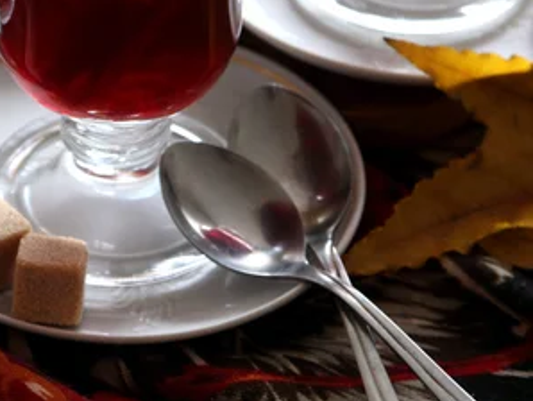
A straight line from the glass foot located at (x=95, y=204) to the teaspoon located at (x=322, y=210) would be 2 inches long.
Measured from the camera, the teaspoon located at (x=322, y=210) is 24 inches away.
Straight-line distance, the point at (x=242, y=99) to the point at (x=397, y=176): 2 inches.
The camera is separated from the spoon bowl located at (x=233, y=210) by 24 inches.
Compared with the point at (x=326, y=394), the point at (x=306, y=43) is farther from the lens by 4 inches.
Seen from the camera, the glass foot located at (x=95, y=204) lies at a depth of 24 inches.
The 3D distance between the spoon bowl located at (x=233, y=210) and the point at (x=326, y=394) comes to 2 inches.
